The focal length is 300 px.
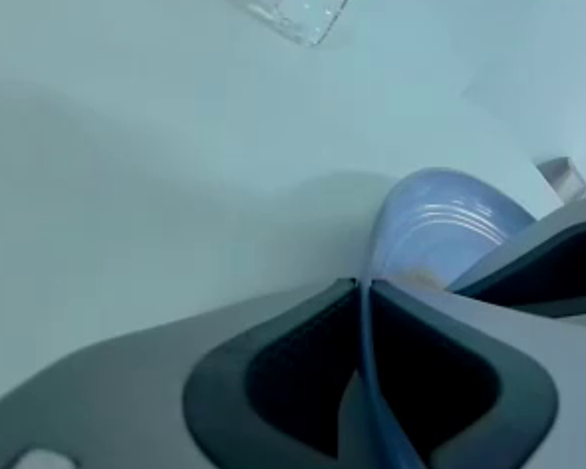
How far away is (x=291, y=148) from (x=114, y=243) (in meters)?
0.11

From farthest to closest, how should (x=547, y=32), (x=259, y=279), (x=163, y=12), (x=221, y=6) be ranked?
(x=547, y=32), (x=221, y=6), (x=163, y=12), (x=259, y=279)

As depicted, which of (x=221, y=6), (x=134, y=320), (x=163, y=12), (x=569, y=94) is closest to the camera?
(x=134, y=320)

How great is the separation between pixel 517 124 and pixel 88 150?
4.248 feet

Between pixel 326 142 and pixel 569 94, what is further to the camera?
pixel 569 94

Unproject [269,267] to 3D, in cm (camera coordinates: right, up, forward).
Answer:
(-1.0, -1.4, 13.5)

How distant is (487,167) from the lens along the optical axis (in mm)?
329

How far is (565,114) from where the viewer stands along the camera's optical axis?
89.2 cm

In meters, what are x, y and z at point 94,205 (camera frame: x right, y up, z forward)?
(-0.077, 0.007, 0.111)

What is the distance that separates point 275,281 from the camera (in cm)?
13.3

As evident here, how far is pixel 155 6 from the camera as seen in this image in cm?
18.8

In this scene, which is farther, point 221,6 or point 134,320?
point 221,6

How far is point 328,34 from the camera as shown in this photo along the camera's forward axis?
32.3 cm

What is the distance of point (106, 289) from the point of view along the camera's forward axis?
102 millimetres

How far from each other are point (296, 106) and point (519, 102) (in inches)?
41.54

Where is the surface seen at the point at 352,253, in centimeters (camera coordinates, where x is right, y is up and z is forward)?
(3.1, -1.1, 16.2)

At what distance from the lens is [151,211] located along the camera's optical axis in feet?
0.40

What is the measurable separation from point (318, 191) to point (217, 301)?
84 mm

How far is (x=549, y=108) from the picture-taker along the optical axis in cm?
85.0

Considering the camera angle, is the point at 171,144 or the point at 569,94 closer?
the point at 171,144

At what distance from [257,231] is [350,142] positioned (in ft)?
0.38

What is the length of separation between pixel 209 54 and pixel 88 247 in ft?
0.51

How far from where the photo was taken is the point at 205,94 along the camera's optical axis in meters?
0.17
